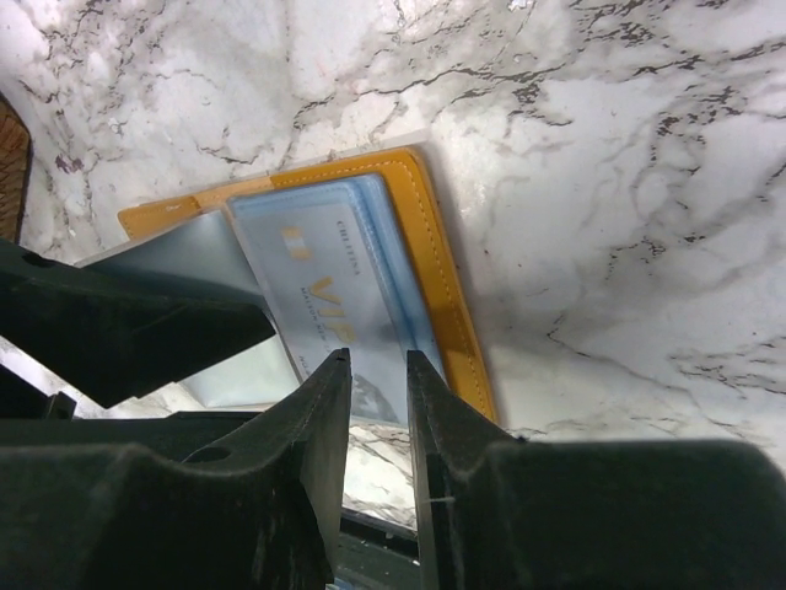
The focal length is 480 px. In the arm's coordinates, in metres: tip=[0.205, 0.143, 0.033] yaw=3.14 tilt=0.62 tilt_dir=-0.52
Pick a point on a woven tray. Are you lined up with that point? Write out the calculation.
Woven tray: pixel (9, 196)
Going straight down, the gripper lands at: (399, 340)
Gap right in the picture ~ -0.247 m
Gap up in the picture ~ 0.006 m
Picture right, in the arm's axes = (cos(yaw), sin(yaw)) = (cos(3.14), sin(3.14)) = (-1.000, 0.002)
Picture up, in the arm's axes = (-sin(yaw), cos(yaw)) = (-0.002, -1.000)
Move = gap right * picture right + gap up * picture up = -0.247 * (-1.000, 0.002) + 0.006 * (-0.002, -1.000) = (0.247, -0.006) m
New position = tip + move = (0.205, 0.143) + (0.247, -0.006) = (0.452, 0.137) m
Length of the move = sqrt(0.247**2 + (-0.006)**2) = 0.247 m
Lined up (within 0.02 m)? 0.247 >= 0.02, so no
